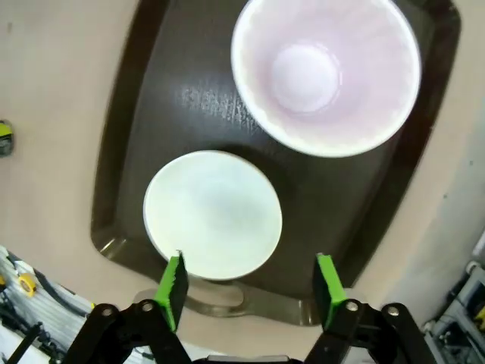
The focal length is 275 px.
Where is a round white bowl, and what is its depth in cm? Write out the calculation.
Position in the image: (213, 214)
Edge pixels: (154, 177), (272, 252)
Apparent size = sqrt((272 - 154)**2 + (252 - 177)**2) = 140 px
Real size ~ 11.5 cm
Depth = focal length * real size / apparent size = 275 * 11.5 / 140 = 22.6 cm
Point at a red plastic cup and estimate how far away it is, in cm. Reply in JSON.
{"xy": [325, 76], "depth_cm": 21.7}
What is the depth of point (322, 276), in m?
0.122
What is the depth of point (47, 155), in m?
0.273
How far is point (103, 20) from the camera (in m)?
0.220
